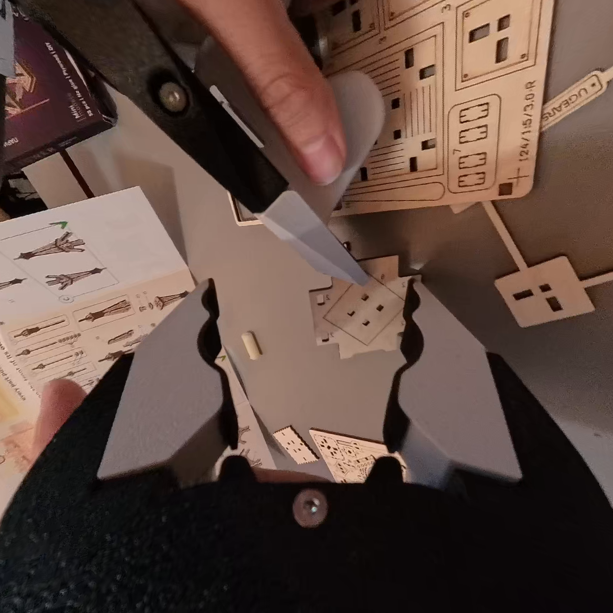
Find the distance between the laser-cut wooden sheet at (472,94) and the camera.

0.101 m

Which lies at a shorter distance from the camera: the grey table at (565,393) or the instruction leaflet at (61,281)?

the grey table

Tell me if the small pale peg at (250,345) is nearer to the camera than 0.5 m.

yes

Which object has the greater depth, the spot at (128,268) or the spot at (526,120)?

the spot at (128,268)

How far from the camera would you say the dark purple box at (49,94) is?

0.219 m

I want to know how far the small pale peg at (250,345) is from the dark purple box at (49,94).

0.240 m

